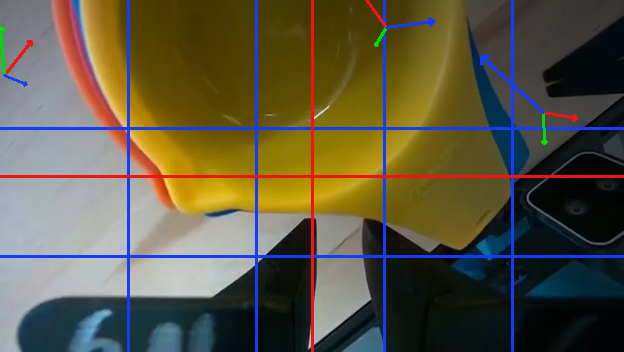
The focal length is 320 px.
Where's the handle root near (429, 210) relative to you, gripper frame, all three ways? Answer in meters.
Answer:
0.024 right, then 0.015 up, then 0.012 back
